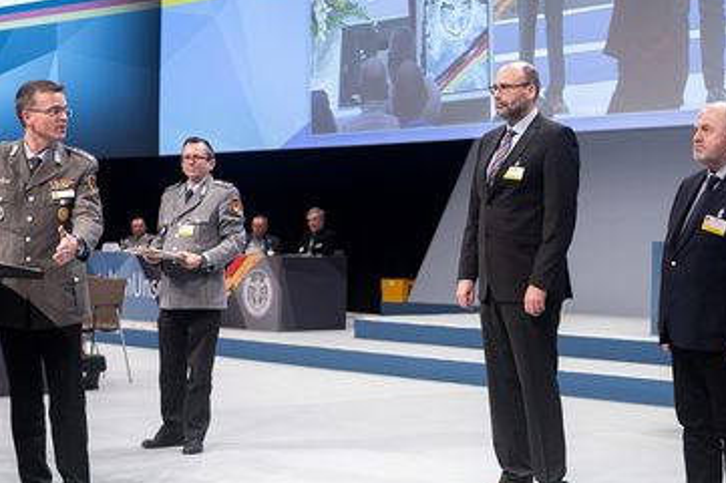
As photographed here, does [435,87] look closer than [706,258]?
No

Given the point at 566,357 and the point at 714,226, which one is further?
the point at 566,357

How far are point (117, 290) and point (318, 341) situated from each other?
105 inches

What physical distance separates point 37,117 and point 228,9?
1042 cm

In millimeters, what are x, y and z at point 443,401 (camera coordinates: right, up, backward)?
(481, -957, -8839)

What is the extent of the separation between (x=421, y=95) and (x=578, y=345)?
373cm

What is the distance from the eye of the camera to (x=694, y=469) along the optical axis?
15.3 ft

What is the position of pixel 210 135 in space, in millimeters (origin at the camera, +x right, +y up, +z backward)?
(-1588, 1097, -15350)

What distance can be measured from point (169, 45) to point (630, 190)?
209 inches

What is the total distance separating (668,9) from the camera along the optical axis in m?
11.6

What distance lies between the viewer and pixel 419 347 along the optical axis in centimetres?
1118

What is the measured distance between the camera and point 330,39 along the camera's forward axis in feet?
45.9

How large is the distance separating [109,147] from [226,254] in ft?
35.5

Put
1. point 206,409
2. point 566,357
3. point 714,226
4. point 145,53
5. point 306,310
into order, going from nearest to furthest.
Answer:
point 714,226
point 206,409
point 566,357
point 306,310
point 145,53

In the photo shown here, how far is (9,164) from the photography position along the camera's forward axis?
15.8 feet

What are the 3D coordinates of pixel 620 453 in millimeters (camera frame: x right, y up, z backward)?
(1172, -967, -6747)

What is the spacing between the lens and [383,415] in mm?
8130

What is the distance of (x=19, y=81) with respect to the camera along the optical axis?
18.1 meters

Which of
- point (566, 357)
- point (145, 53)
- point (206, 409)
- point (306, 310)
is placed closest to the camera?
point (206, 409)

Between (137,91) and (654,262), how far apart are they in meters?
8.42

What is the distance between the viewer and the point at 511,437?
533cm

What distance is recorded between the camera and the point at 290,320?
1302cm

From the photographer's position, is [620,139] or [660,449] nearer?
[660,449]
